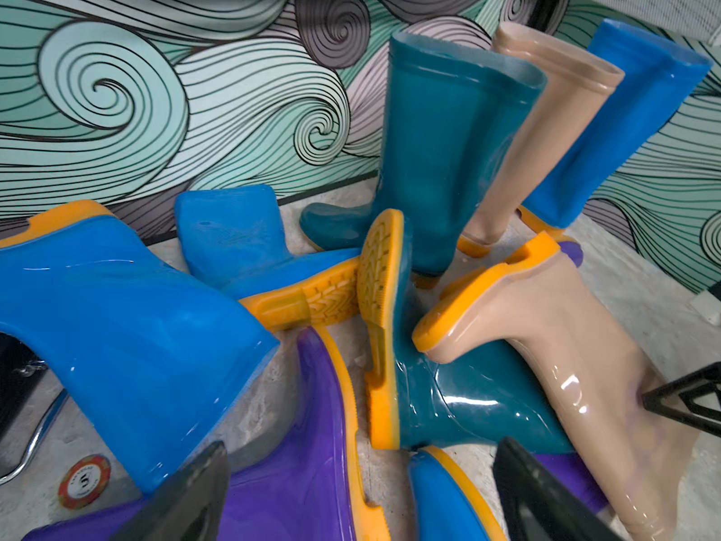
Operator: Determine whether pixel (455, 265) is located at a distance greater than 1000 millimeters from the camera. Yes or no?
Robot: No.
Operator: Measure how much further back pixel (197, 78) is relative to pixel (465, 139). Give it in millimeters. Tell me briefly.
Robot: Roughly 101 millimeters.
Operator: Range to pixel (294, 350) (millimeters)? Tell me briefly.
Robot: Its depth is about 380 millimeters.
Operator: Relative to the camera, is pixel (235, 88) nearer than pixel (543, 286)? Yes or no?
Robot: No.
